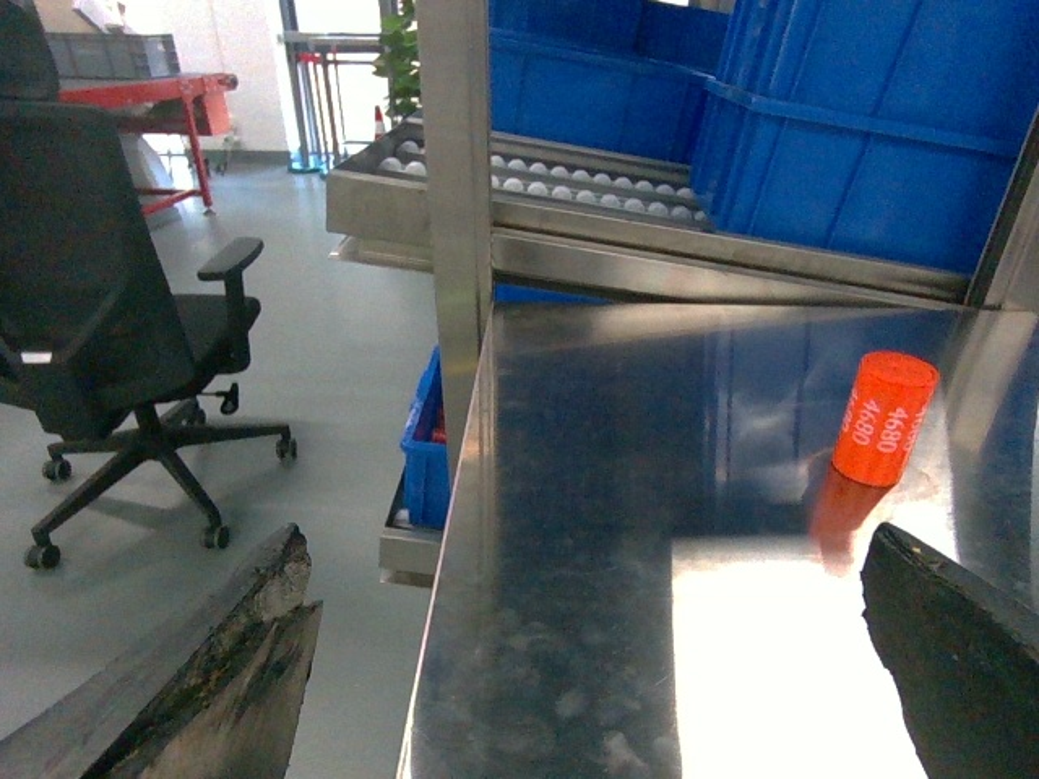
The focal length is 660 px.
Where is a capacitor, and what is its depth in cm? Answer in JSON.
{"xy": [885, 416], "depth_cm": 43.1}
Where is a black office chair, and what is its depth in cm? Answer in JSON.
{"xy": [114, 325], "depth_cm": 130.5}
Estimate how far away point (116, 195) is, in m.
1.167
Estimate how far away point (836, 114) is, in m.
0.726
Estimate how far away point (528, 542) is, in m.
0.401
